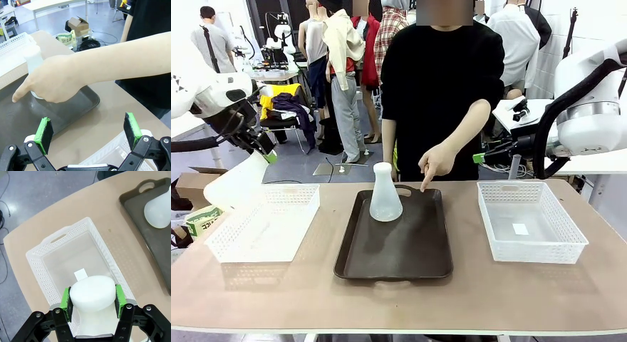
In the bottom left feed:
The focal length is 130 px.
The straight-line distance between the carried flask located at (93, 307) and point (77, 249) is 0.303m.
The distance from the camera to point (149, 233) is 0.394m.
In this photo, of point (51, 250) and the carried flask located at (93, 307), the more distant one is point (51, 250).
The distance separating point (50, 297) and point (51, 250) is roughly 0.152m.
Point (154, 295) is at a depth of 0.378m.
The picture puts point (77, 249) at a depth of 0.412m.
The distance separating point (149, 233) and point (97, 271) is roughly 0.219m.
